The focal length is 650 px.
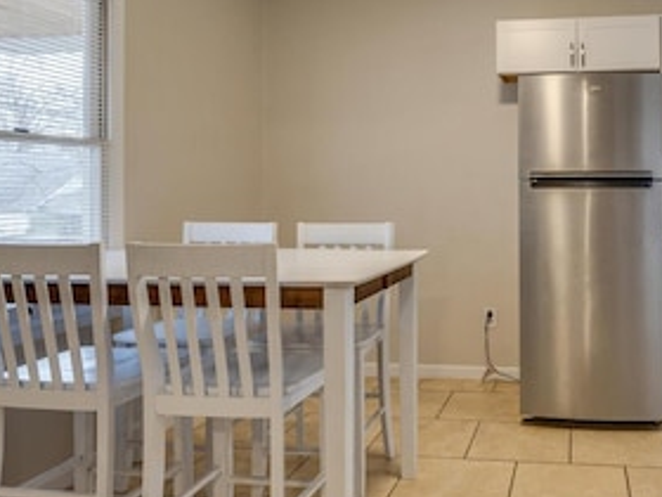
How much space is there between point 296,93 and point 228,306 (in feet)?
8.73

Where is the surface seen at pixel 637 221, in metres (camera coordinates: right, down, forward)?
(1.50, -0.13, 2.93)

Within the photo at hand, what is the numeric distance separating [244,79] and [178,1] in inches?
28.6

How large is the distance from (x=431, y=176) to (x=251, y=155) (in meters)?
1.15

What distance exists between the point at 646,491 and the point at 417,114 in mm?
2563

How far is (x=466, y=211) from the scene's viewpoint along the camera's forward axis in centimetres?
402

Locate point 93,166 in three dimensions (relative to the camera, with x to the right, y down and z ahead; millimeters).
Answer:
(-984, -374, 3187)

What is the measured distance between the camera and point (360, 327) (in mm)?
2615

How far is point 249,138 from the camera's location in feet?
14.1

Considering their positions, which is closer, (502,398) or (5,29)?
(5,29)

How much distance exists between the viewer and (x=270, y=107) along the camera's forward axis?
4.45m

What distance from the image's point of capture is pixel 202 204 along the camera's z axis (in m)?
3.83

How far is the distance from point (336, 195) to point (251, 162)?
565 millimetres

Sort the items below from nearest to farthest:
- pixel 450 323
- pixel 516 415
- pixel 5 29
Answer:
pixel 5 29
pixel 516 415
pixel 450 323

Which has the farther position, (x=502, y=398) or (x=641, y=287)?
(x=502, y=398)

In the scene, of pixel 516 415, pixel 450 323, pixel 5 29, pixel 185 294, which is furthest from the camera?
pixel 450 323

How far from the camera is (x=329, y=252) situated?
8.92 ft

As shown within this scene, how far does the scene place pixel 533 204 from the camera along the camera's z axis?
3129mm

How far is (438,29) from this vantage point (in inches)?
156

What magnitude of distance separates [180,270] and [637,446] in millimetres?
2213

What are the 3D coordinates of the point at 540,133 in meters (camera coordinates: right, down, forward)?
(1.05, -0.58, 3.08)

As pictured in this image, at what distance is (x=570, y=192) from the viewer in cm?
303

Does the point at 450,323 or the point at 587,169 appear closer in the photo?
the point at 587,169
